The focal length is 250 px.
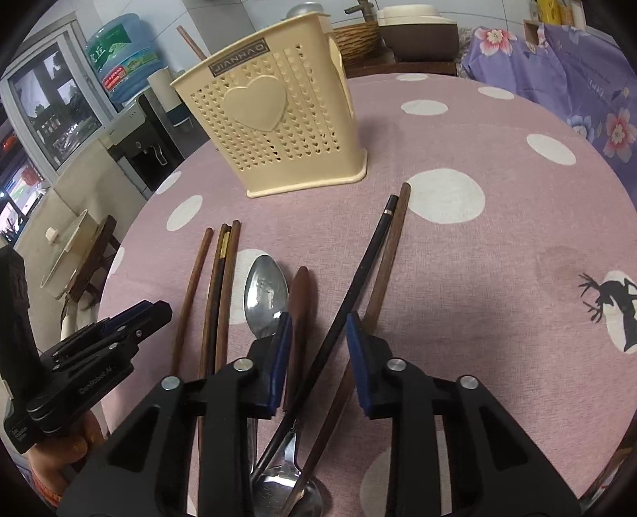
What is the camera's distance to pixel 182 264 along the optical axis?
234 millimetres

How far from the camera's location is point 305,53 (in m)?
0.125

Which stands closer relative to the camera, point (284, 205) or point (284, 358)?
point (284, 358)

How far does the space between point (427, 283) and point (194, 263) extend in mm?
212

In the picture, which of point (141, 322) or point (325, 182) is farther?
point (325, 182)

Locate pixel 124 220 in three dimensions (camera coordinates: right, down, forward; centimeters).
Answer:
(-86.8, -16.2, 82.8)

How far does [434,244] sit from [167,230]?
325 mm

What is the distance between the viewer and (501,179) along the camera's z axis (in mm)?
167

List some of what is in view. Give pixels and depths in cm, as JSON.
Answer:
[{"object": "black chopstick", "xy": [350, 302], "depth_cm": 14.4}, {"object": "metal spoon", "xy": [265, 294], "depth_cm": 15.1}]

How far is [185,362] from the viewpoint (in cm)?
16.0

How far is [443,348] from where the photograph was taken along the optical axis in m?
0.114

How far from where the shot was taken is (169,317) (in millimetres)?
162

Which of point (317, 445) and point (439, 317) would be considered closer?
point (317, 445)

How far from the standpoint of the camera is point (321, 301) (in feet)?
0.515

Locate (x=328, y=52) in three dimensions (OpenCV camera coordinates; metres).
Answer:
(0.006, -0.143, 0.127)

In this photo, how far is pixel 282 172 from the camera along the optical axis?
0.748 ft

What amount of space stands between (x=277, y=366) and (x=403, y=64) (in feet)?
2.517

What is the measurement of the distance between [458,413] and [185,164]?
1.896 feet
